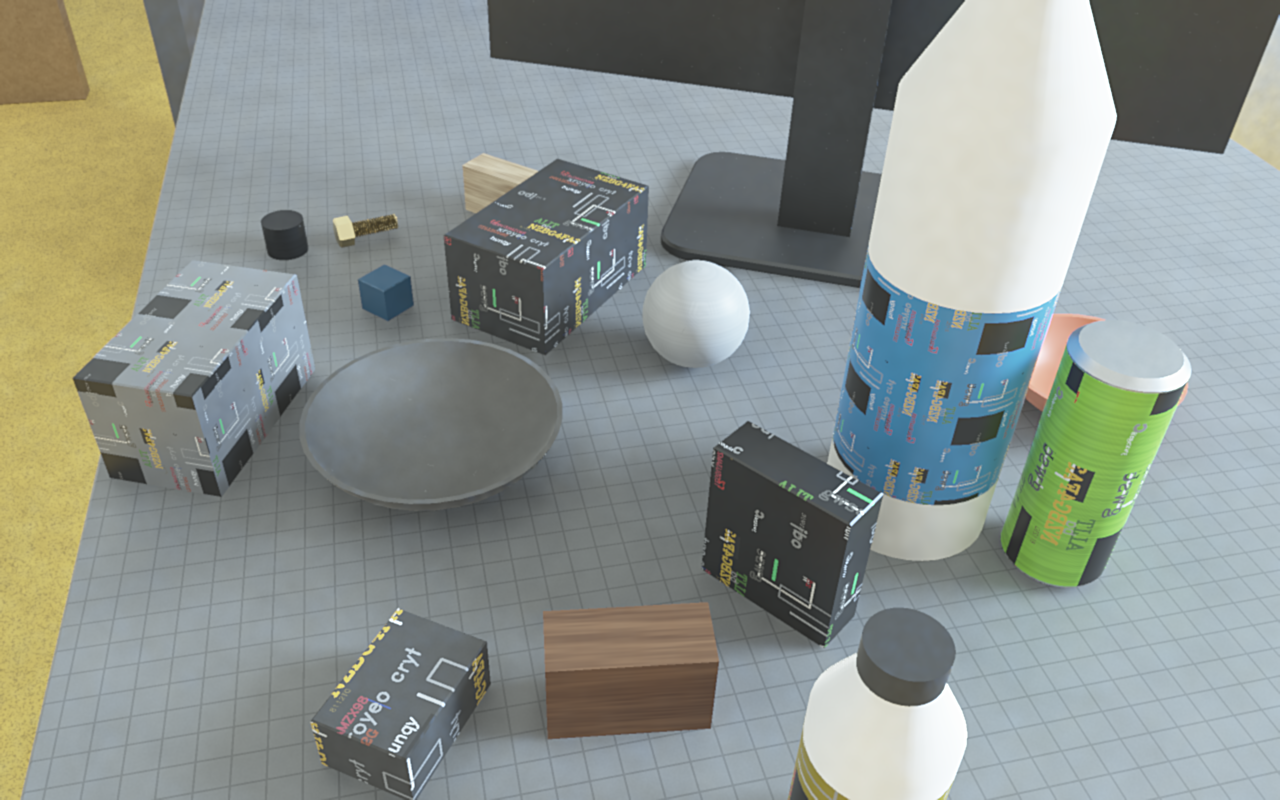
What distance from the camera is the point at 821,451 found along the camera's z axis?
62.3cm

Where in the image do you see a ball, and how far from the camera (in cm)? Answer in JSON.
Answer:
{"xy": [695, 314], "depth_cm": 63.7}

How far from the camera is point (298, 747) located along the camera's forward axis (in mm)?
461

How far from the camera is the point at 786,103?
1013 millimetres

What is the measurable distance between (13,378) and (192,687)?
1857 millimetres

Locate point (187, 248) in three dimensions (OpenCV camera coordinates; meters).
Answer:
(-0.328, -0.110, 0.776)

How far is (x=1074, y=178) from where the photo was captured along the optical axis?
1.403 ft

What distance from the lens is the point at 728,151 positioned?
0.93 m

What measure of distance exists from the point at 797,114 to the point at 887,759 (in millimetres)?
513

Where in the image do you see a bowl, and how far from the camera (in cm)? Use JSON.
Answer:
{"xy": [431, 423], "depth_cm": 62.5}

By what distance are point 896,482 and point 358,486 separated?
0.28 m

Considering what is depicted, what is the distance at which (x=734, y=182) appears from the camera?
86.2 cm

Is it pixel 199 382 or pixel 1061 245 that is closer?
pixel 1061 245

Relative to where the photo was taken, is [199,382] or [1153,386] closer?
[1153,386]

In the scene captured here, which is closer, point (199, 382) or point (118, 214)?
point (199, 382)

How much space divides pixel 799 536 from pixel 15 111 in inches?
125.27

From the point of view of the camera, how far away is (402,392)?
0.64 meters

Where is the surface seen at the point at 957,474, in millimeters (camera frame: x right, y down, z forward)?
(154, 36, 521)

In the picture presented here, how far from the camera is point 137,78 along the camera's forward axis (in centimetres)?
316.6
